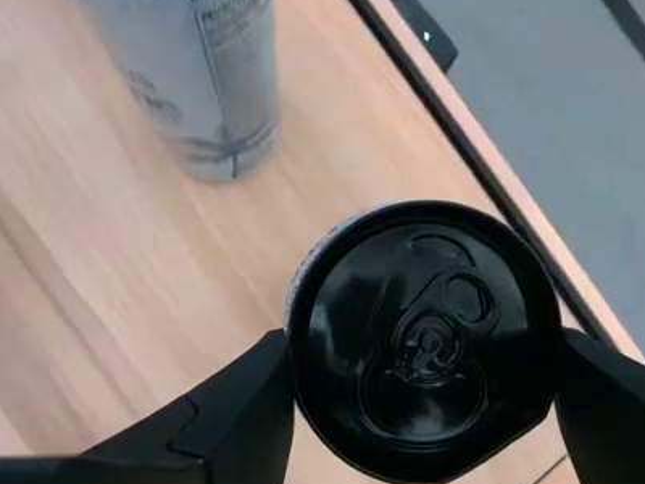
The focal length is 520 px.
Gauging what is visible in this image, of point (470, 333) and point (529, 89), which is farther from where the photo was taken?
point (529, 89)

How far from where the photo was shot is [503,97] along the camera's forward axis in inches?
49.32

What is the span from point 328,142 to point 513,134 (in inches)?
43.00

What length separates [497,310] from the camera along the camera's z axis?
10.0 centimetres

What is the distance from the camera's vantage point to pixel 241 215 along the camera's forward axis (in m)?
0.268

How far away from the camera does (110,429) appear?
0.955 feet

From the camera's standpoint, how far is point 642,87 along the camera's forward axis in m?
1.313

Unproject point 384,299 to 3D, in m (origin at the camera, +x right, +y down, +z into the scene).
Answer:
(0.012, 0.011, 0.101)

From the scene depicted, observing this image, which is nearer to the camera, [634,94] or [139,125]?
[139,125]

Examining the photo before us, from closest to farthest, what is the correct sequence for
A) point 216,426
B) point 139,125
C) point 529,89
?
1. point 216,426
2. point 139,125
3. point 529,89

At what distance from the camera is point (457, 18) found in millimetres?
1262

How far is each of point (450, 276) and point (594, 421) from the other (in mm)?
36

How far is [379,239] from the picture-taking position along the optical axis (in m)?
0.103

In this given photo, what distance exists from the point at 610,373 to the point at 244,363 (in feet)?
0.193

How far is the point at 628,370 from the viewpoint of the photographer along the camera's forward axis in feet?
0.254

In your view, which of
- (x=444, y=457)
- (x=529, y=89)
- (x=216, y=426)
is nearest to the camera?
(x=216, y=426)

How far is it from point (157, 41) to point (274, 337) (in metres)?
0.090

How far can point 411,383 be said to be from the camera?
100 millimetres

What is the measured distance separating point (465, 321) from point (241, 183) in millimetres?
189

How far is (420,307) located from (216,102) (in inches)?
4.51

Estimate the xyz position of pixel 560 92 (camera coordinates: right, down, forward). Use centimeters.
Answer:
(60.5, -38.0, 127.6)

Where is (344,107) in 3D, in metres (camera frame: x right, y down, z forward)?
(0.013, -0.072, 0.281)

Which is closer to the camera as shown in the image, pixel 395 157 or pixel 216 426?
pixel 216 426
